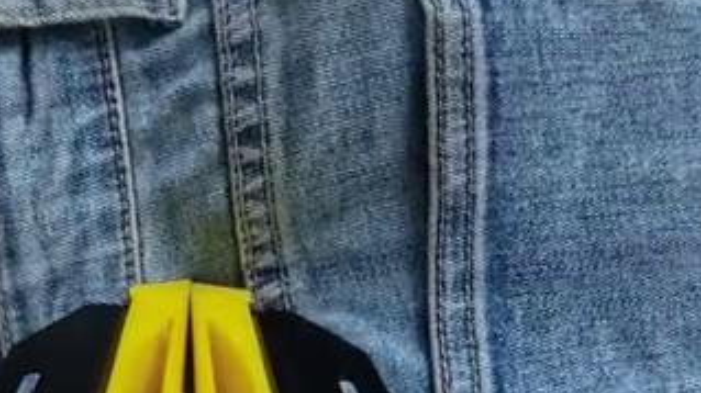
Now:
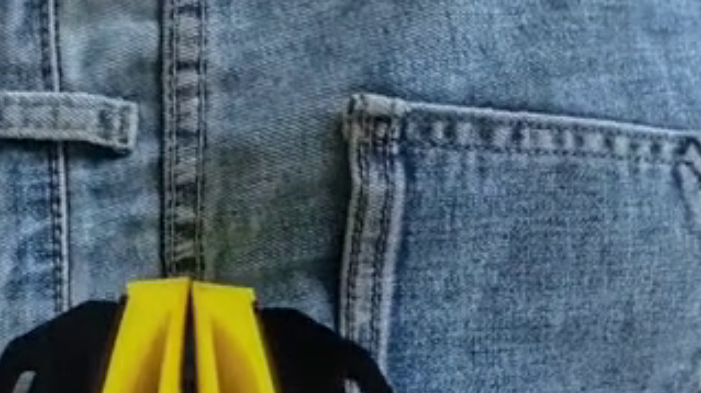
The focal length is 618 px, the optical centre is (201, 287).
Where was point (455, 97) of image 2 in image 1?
moved
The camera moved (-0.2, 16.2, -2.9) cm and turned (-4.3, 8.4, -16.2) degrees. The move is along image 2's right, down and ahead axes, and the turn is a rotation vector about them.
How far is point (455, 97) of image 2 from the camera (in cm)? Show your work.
In image 1: it moved, so can't triangulate
Depth ≈ 14.7 cm
